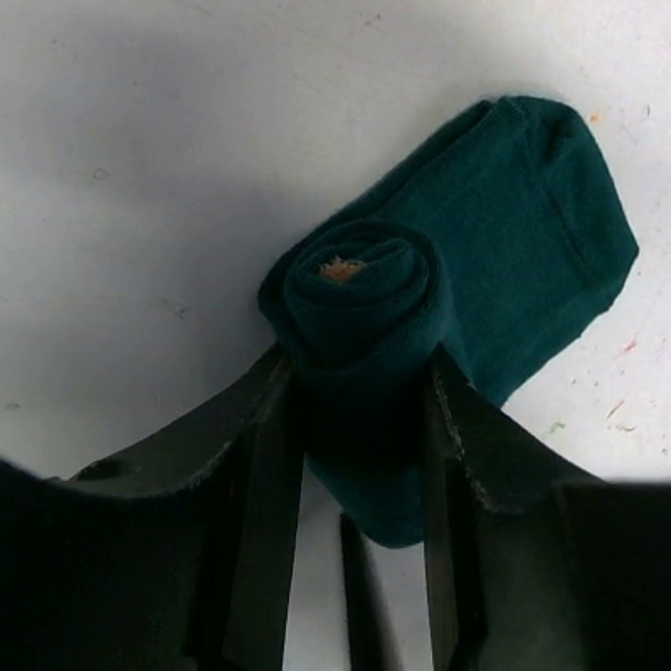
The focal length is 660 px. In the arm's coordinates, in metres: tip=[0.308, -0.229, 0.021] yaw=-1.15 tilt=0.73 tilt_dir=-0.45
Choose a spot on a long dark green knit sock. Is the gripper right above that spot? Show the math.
Long dark green knit sock: at (488, 249)
Going straight down, the gripper lands at: (334, 323)
Gap right in the picture ≈ 0.040 m
Gap up in the picture ≈ 0.013 m
Picture right, in the arm's axes = (cos(yaw), sin(yaw)) = (cos(-1.15), sin(-1.15)) = (0.408, -0.913)
Picture up, in the arm's axes = (-sin(yaw), cos(yaw)) = (0.913, 0.408)
Move = gap right * picture right + gap up * picture up = 0.040 * (0.408, -0.913) + 0.013 * (0.913, 0.408) = (0.028, -0.031) m
Goal = tip + move = (0.308, -0.229) + (0.028, -0.031) = (0.336, -0.260) m
Length of the move = sqrt(0.028^2 + (-0.031)^2) = 0.042 m
Lined up (within 0.02 m)? 0.042 >= 0.02, so no
